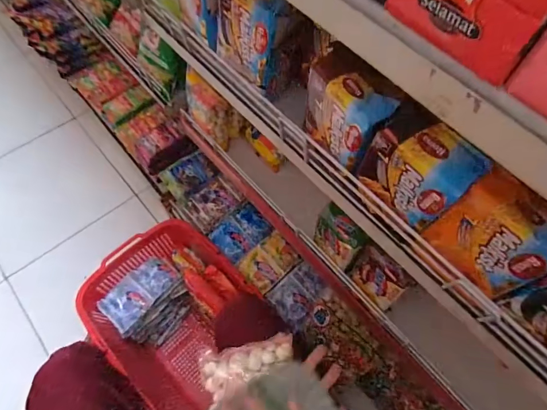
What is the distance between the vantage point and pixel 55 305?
3.561 ft

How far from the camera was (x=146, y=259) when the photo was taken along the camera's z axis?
863 millimetres

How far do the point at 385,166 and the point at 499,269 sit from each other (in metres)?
0.119

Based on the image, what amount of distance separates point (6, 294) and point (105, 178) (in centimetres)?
53.6

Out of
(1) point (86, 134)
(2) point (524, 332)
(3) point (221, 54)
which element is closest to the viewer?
(2) point (524, 332)

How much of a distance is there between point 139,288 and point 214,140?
40.3cm

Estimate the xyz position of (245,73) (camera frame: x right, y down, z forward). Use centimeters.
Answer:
(-3.2, -15.0, 40.9)

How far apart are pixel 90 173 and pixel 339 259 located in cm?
113.5

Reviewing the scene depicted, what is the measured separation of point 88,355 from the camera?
1.593 feet

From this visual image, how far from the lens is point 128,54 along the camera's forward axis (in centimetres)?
79.5

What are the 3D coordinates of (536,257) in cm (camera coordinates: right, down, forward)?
(17.9, 3.6, 24.1)

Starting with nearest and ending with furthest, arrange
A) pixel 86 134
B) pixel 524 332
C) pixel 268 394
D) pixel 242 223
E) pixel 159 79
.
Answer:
pixel 524 332 → pixel 268 394 → pixel 159 79 → pixel 242 223 → pixel 86 134

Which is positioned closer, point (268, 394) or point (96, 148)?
point (268, 394)

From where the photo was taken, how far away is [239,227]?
87.1 centimetres

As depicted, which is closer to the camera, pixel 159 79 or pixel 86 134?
pixel 159 79

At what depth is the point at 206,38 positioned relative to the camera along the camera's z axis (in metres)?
0.426

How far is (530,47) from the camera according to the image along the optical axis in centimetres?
15.8

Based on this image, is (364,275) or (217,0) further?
(364,275)

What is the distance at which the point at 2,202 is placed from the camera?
3.882 ft

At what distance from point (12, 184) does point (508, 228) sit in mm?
1398

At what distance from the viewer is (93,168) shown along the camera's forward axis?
134.5cm

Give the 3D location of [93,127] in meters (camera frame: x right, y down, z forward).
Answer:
(-0.631, -0.272, 1.271)

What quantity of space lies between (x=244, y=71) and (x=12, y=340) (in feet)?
3.178
